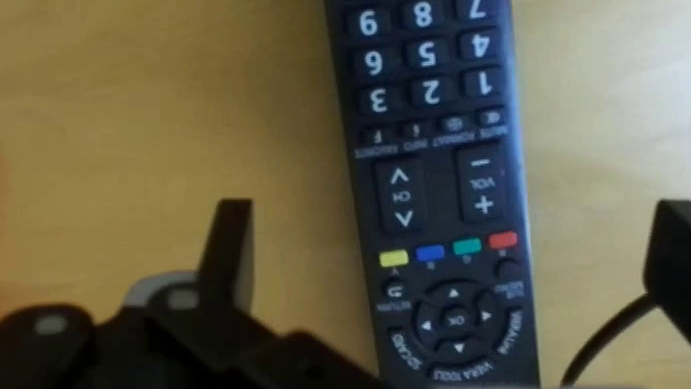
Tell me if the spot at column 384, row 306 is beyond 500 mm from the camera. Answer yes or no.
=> no
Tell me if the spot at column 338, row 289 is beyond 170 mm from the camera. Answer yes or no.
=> yes
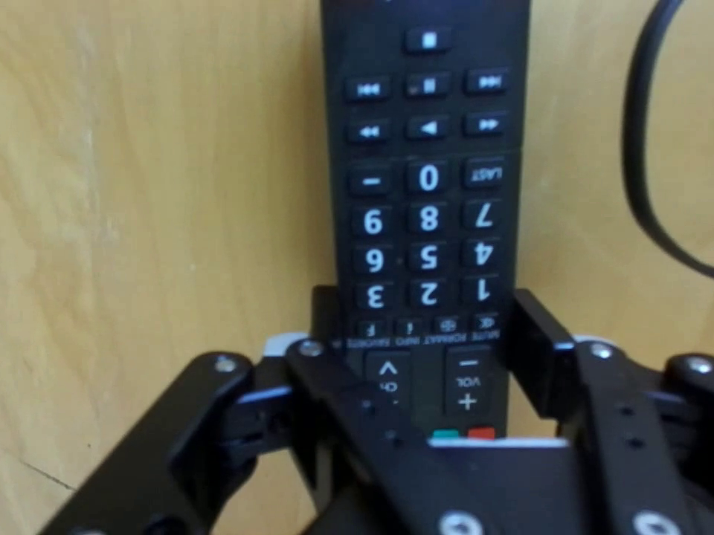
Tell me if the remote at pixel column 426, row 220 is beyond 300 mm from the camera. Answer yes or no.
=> no
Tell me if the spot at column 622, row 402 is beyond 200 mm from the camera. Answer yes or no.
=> no
